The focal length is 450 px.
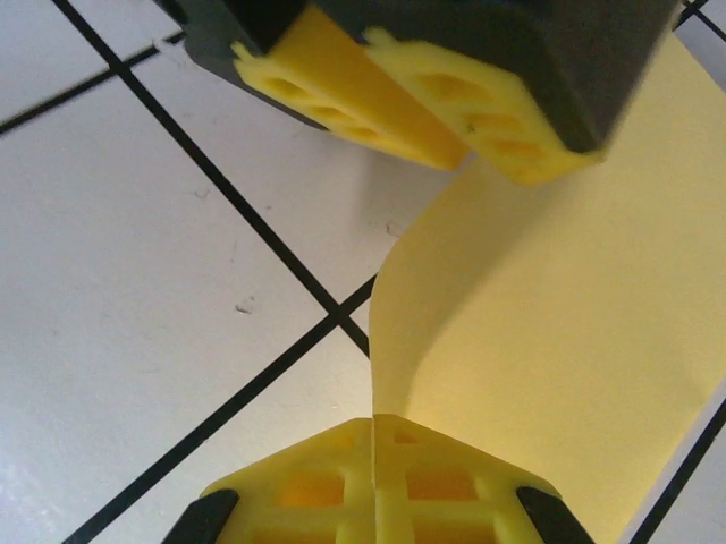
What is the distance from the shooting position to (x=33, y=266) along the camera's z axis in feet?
0.37

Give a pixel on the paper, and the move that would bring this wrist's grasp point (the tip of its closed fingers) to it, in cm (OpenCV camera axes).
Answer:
[545,340], offset (5.2, -1.6, 3.8)

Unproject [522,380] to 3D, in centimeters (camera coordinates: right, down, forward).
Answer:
(4.5, 2.9, 12.7)

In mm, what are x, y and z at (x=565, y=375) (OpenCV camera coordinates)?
(59, 29, 130)

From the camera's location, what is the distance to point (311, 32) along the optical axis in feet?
0.25

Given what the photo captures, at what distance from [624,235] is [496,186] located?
46 millimetres

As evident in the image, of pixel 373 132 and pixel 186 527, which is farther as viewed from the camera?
pixel 373 132

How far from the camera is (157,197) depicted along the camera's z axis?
125 mm

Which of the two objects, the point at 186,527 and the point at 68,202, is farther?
the point at 68,202

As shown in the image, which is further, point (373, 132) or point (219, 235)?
point (219, 235)

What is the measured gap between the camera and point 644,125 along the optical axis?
6.40 inches

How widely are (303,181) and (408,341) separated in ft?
0.18

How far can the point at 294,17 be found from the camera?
2.90 inches

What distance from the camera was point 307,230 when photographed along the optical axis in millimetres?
130

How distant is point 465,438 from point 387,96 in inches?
3.45

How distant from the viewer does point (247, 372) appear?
116mm

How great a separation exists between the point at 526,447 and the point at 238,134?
0.12 m

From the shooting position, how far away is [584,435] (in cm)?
12.5
